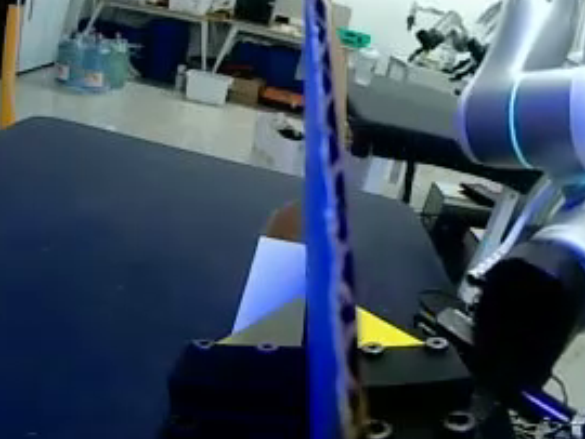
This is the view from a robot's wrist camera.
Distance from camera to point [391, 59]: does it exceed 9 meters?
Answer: No
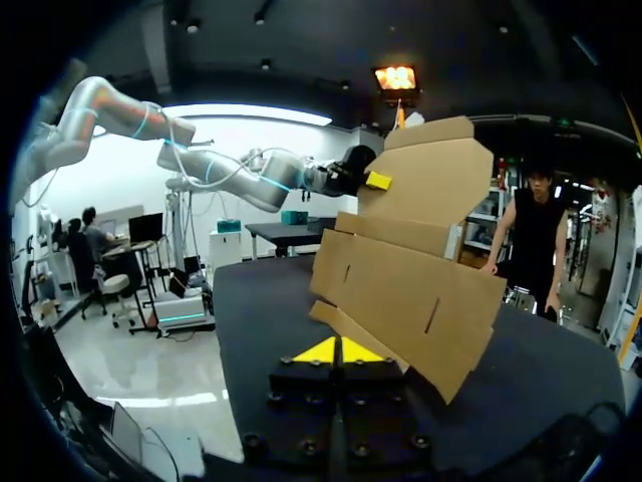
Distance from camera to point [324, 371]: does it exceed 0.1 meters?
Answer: No
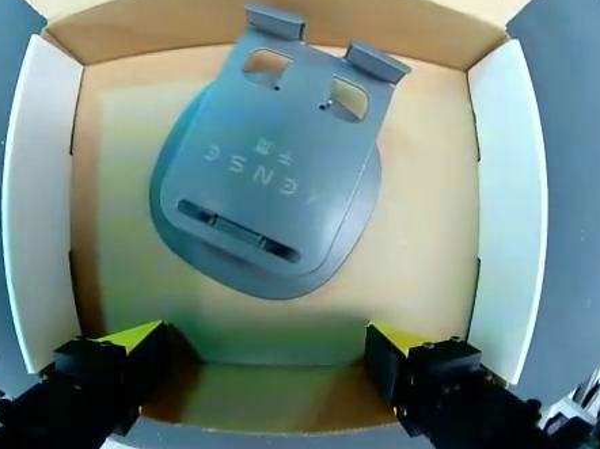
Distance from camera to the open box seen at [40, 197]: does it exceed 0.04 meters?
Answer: Yes
